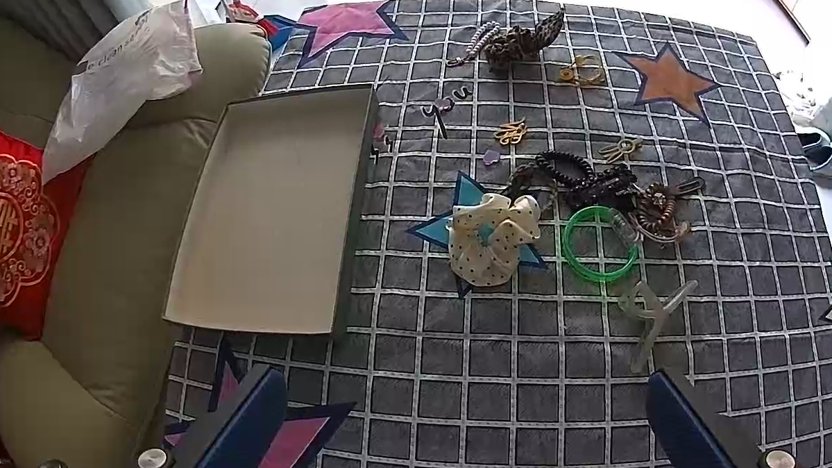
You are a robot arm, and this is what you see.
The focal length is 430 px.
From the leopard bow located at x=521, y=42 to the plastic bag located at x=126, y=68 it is 29.9 in.
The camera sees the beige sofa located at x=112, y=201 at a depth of 23.2 in.
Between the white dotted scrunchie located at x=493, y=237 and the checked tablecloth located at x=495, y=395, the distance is 5.6 in.
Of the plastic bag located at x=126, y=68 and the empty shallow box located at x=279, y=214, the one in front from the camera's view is the empty shallow box.
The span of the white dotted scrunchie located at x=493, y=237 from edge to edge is 3.2 in.
